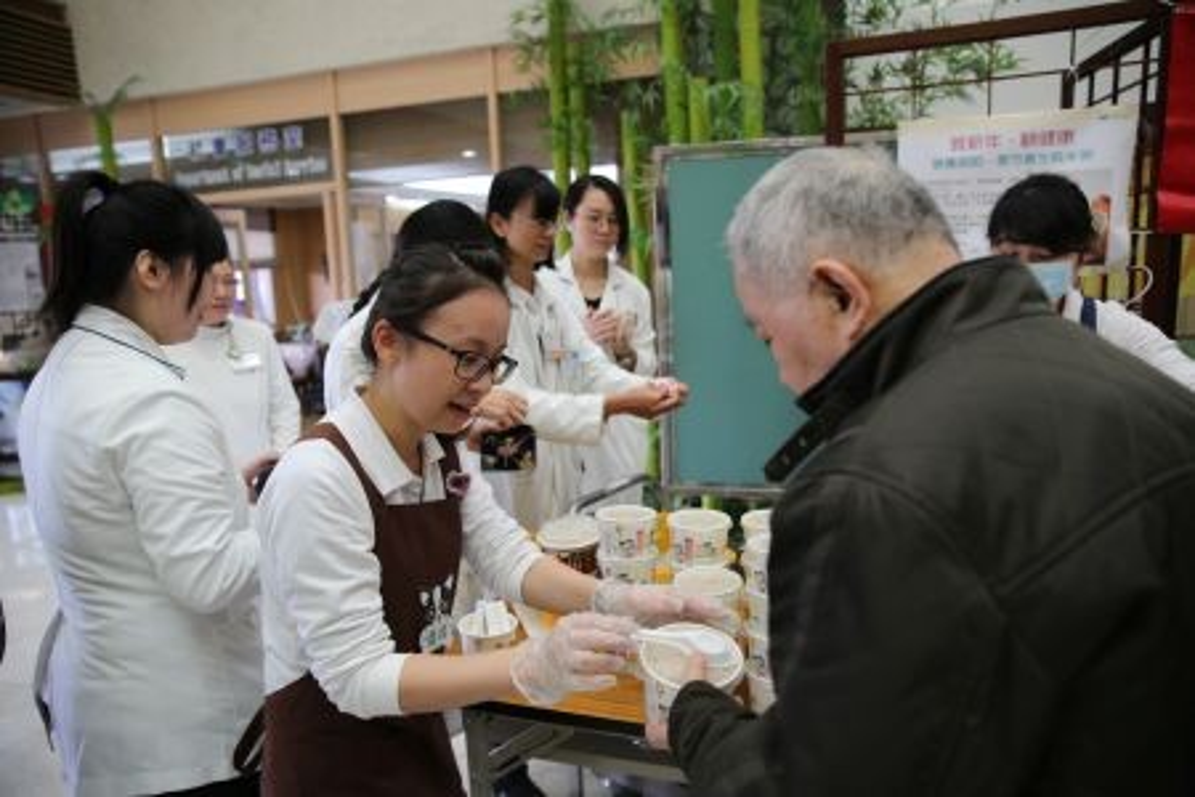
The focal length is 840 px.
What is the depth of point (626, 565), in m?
1.562
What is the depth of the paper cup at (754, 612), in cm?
136.0
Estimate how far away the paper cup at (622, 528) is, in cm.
157.7
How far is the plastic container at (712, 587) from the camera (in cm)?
145.8
